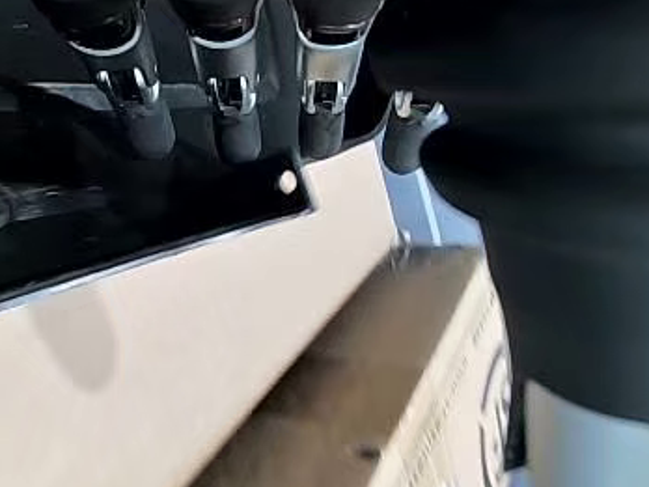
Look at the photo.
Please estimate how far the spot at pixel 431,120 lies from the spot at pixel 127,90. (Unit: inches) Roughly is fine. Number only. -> 3
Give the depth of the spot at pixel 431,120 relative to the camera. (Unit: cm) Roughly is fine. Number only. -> 15
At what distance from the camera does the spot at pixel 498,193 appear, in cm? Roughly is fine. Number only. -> 6
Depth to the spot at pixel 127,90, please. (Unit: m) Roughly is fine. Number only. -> 0.13
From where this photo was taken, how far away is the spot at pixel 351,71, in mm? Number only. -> 144
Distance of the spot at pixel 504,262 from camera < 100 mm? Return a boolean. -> True
